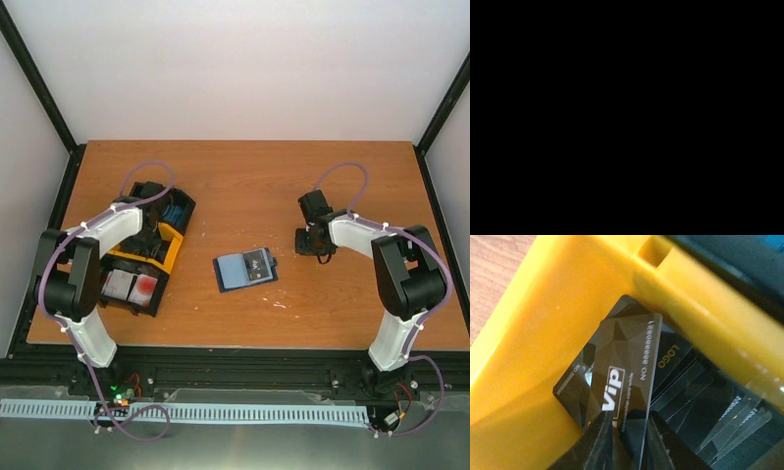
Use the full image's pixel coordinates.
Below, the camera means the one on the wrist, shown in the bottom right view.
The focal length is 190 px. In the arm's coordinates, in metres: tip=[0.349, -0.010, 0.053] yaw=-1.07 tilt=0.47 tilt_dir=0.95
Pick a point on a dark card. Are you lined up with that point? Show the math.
Dark card: pixel (624, 364)
Going straight down, the gripper lands at: (628, 423)
Gap right in the image ≈ -0.001 m
Gap up in the image ≈ 0.030 m
Image right, in the arm's axes = (cos(yaw), sin(yaw)) = (cos(-1.07), sin(-1.07)) = (0.480, -0.877)
Image up, in the arm's axes = (-sin(yaw), cos(yaw)) = (0.877, 0.480)
Move = gap right × image right + gap up × image up = -0.001 × (0.480, -0.877) + 0.030 × (0.877, 0.480) = (0.026, 0.015) m
Target = tip + move = (0.349, -0.010) + (0.026, 0.015) = (0.375, 0.005) m
Length of the move = √(0.026² + 0.015²) = 0.030 m
Lined up (within 0.02 m)? 0.030 ≥ 0.02, so no
